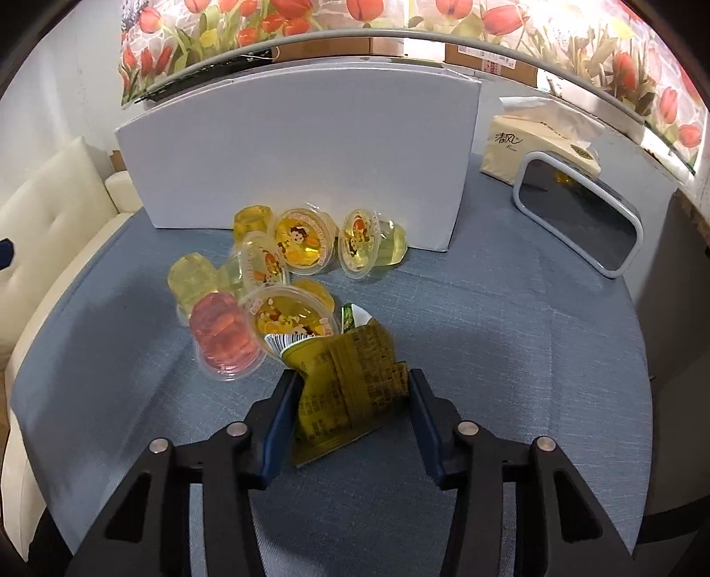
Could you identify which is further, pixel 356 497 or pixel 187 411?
pixel 187 411

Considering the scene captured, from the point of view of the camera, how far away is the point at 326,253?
0.534 ft

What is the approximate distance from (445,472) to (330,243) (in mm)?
136

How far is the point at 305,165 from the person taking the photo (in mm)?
152

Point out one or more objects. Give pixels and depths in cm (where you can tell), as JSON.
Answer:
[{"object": "yellow-green snack packet", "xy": [351, 386], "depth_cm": 10.3}, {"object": "white-framed mirror", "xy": [581, 218]}, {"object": "pink cup", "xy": [222, 335], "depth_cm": 11.8}, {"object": "tissue pack", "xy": [542, 142], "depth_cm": 19.2}]

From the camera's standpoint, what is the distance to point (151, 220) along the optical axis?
0.218 metres

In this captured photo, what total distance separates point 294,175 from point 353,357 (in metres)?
0.123

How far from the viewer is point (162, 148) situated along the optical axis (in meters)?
0.148

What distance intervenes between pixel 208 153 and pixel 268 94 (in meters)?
0.066

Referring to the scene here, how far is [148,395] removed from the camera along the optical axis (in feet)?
0.407

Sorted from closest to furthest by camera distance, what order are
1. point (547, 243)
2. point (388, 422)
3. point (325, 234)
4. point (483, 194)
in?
point (388, 422) → point (325, 234) → point (547, 243) → point (483, 194)

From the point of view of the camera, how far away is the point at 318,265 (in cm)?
16.8

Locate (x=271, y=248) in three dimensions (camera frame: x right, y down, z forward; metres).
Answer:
(-0.047, -0.034, 0.155)

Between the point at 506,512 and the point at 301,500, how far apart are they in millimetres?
96

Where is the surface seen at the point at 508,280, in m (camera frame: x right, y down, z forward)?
(0.110, -0.018, 0.167)

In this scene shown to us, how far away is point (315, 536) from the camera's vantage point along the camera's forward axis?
0.282 ft

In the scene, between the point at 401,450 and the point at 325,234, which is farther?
the point at 325,234

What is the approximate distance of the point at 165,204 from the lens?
0.197 meters
